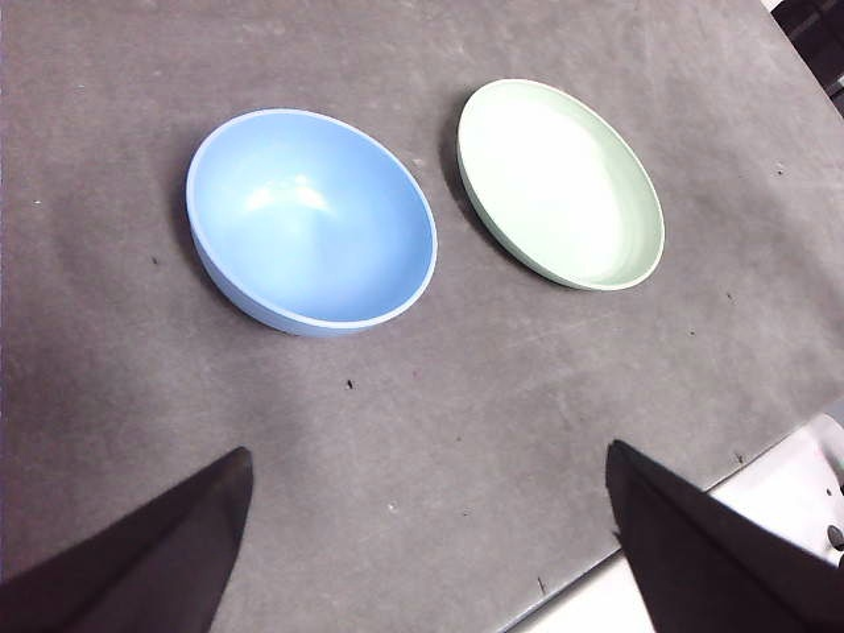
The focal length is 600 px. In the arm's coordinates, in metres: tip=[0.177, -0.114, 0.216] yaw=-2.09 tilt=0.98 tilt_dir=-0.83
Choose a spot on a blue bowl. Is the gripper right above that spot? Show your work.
Blue bowl: at (311, 223)
Going straight down, the gripper lands at: (257, 593)
Error right in the image: about -0.001 m
Error up in the image: about 0.207 m
Image right, in the arm's axes = (cos(yaw), sin(yaw)) = (cos(-2.09), sin(-2.09)) = (-0.496, -0.868)
Image up, in the arm's axes = (-sin(yaw), cos(yaw)) = (0.868, -0.496)
Move = error right * image right + error up * image up = -0.001 * (-0.496, -0.868) + 0.207 * (0.868, -0.496) = (0.180, -0.102) m
Target = tip + move = (0.177, -0.114) + (0.180, -0.102) = (0.357, -0.216) m
Distance to move = sqrt(0.180^2 + (-0.102)^2) = 0.207 m
Lined up (within 0.02 m)? 0.207 >= 0.02, so no
